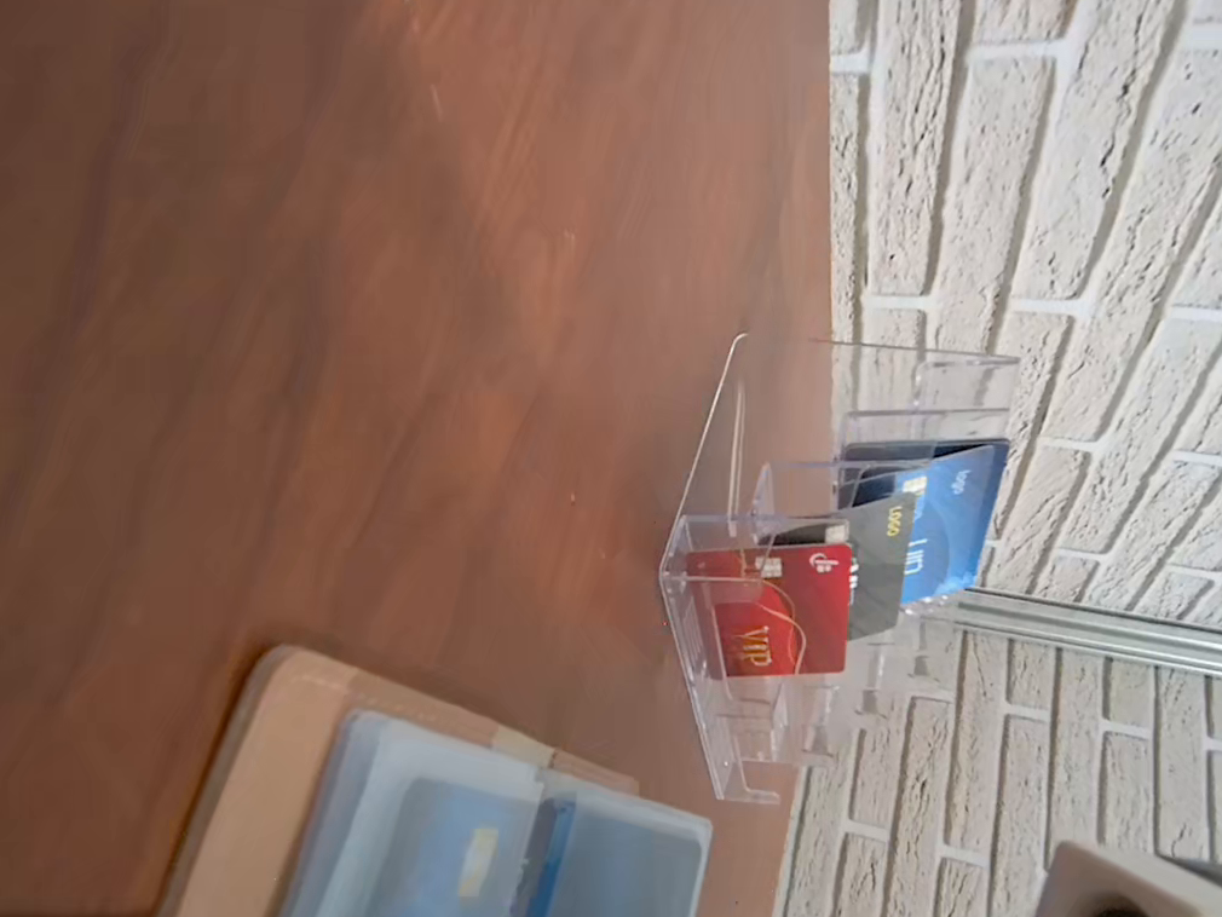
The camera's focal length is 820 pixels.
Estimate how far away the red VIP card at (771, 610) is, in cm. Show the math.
Real size ≈ 5.1 cm
Opposite edges: (708, 614), (849, 607)
Size in pixels = sqrt((849 - 708)^2 + (614 - 607)^2) = 141 px
Depth = focal length * real size / size in pixels = 820 * 5.1 / 141 = 29.7 cm
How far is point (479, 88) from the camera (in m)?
0.128
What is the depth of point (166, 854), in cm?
9.1
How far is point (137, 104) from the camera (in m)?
0.077
